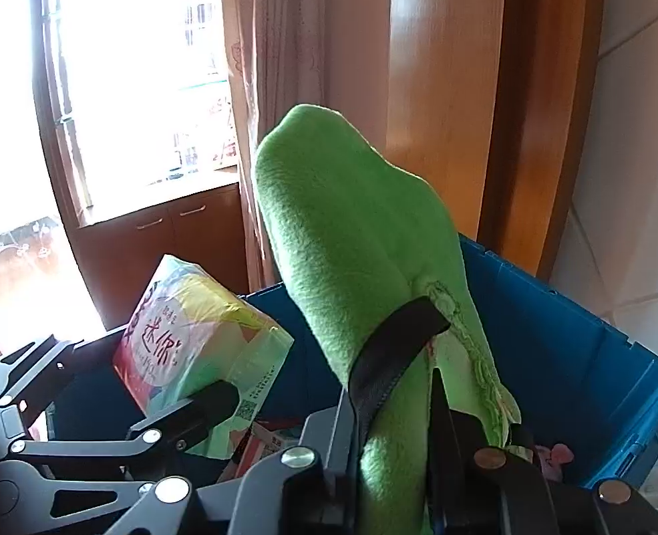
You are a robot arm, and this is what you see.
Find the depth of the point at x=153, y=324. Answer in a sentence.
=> The point at x=153, y=324 sits 192 millimeters from the camera.
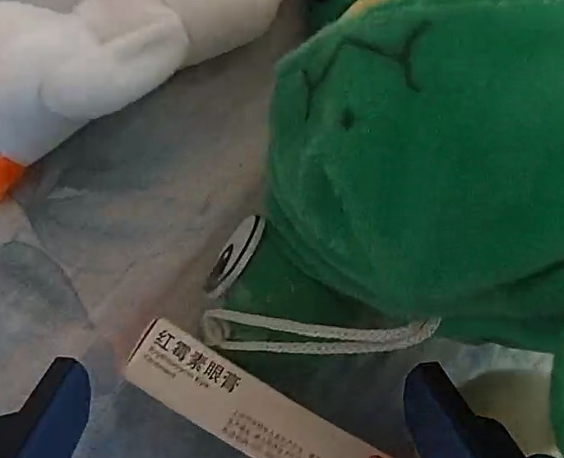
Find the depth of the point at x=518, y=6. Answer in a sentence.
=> The point at x=518, y=6 sits 66 millimeters from the camera.
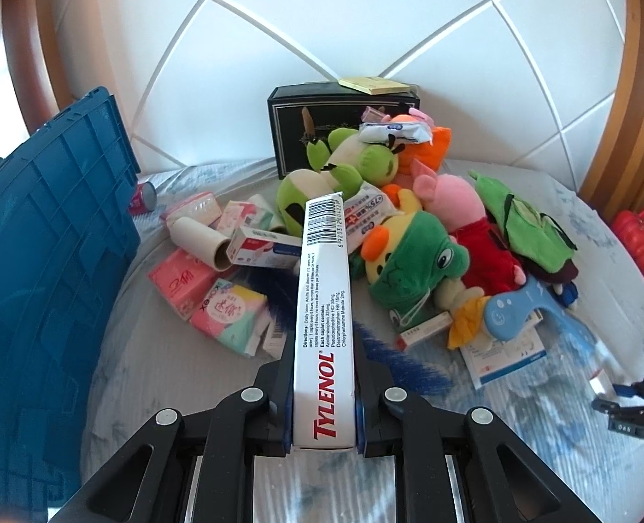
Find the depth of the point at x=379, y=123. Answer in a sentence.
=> The point at x=379, y=123 sits 384 millimeters from the camera.
